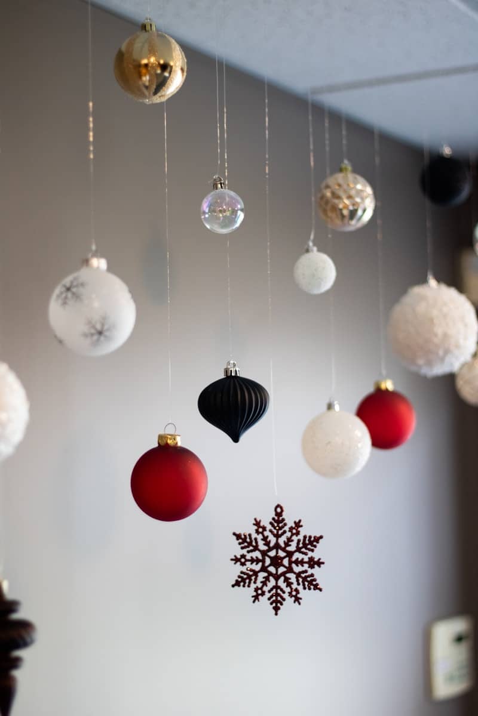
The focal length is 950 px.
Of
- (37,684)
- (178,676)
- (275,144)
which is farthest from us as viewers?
(275,144)

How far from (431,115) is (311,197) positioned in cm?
64

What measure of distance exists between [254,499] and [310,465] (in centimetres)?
73

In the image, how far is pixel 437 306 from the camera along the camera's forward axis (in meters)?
2.09

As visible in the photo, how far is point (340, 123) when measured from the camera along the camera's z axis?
357 centimetres

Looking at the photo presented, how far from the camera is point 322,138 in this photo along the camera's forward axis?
3441 millimetres

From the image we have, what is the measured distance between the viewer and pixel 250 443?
3.01m

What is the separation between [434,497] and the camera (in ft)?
13.3

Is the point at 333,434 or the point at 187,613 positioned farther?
the point at 187,613

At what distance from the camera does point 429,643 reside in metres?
3.94

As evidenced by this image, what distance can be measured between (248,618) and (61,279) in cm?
127

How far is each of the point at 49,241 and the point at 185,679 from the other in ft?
4.28

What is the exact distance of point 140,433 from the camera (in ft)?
8.57

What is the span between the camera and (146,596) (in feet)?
8.55

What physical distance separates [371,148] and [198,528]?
5.80 ft

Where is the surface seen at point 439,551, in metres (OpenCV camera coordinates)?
(0.86, 0.83, 4.06)

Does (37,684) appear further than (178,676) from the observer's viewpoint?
No

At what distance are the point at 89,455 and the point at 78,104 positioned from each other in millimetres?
904

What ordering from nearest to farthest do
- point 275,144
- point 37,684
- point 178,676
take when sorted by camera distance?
point 37,684 → point 178,676 → point 275,144

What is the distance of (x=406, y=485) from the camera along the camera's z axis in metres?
3.86

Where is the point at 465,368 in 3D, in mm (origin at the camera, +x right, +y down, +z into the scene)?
(759, 35, 3193)

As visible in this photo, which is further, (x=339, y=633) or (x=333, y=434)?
(x=339, y=633)

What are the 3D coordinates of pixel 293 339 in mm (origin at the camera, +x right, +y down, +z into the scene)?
(184, -64, 3236)
